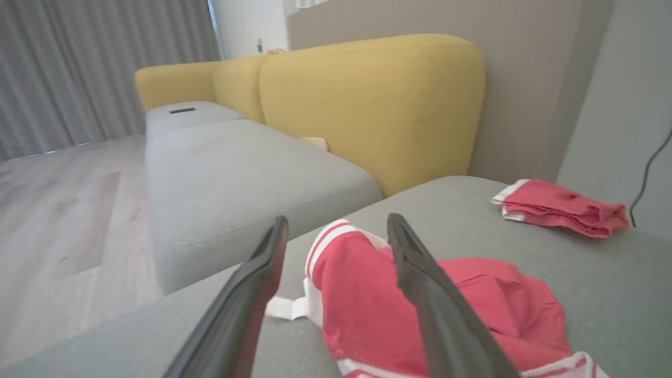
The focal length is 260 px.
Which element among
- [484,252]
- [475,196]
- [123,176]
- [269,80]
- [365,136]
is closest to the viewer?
[484,252]

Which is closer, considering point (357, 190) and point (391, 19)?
point (357, 190)

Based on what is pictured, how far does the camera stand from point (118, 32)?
2.558m

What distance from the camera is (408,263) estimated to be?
81 mm

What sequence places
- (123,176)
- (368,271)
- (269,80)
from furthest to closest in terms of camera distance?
(123,176) → (269,80) → (368,271)

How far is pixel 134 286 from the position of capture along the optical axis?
2.793 ft

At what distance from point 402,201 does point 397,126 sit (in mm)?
256

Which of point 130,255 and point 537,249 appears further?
point 130,255

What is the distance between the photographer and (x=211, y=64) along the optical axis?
7.912ft

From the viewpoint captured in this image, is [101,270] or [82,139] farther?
[82,139]

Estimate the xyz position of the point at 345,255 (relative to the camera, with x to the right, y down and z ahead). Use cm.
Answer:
(0.6, 3.7, 16.9)

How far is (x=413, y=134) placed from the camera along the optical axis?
2.169 ft

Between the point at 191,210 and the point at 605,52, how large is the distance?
1.193 metres

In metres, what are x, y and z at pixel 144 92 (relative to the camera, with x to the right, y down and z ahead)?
(-1.701, -0.955, 2.206)

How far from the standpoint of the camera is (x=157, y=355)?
0.806ft

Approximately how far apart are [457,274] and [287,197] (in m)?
0.425

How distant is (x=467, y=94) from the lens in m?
0.676

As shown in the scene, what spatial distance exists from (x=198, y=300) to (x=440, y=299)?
33.6cm

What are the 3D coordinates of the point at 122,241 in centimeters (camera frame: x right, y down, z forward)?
(-92.8, 18.1, 107.9)

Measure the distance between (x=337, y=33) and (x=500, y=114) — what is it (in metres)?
0.892

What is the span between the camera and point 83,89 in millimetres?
2560

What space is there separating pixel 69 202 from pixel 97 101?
1936 mm

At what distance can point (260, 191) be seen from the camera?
609 millimetres
